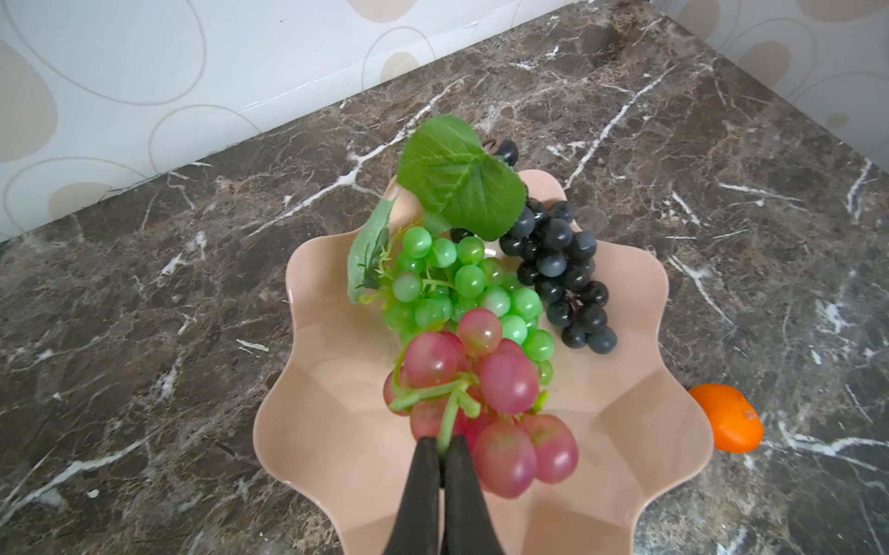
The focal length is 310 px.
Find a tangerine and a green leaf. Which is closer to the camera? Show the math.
Tangerine: at (733, 417), depth: about 20.8 cm
Green leaf: at (464, 186), depth: about 17.6 cm
Depths: 17.6 < 20.8
Answer: green leaf
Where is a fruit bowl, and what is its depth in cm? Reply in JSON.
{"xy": [331, 442], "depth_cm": 18.2}
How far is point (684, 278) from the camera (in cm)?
27.9
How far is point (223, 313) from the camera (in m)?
0.247
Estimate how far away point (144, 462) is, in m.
0.207
